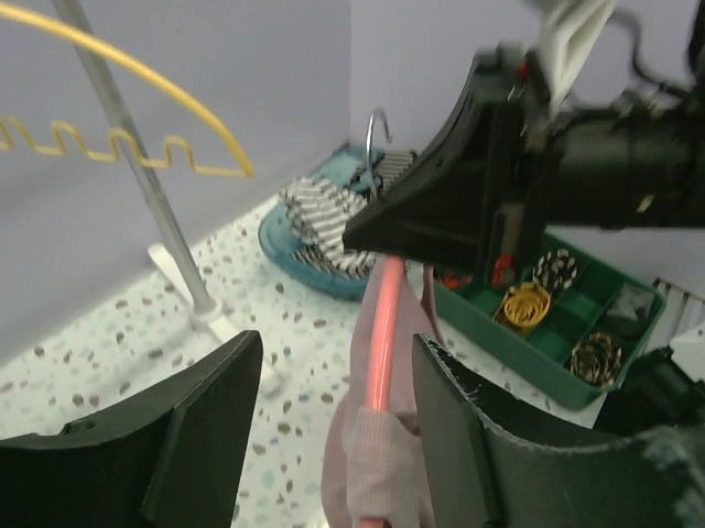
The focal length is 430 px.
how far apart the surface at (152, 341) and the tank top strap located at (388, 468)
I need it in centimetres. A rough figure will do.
Approx. 58 centimetres.

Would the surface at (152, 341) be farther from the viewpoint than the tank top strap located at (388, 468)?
Yes.

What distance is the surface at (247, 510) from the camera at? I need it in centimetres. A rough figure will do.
Approx. 50 centimetres.

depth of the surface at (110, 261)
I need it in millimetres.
Approx. 721 millimetres.

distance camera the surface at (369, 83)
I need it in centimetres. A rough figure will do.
Approx. 95 centimetres.

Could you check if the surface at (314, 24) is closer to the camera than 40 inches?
Yes.

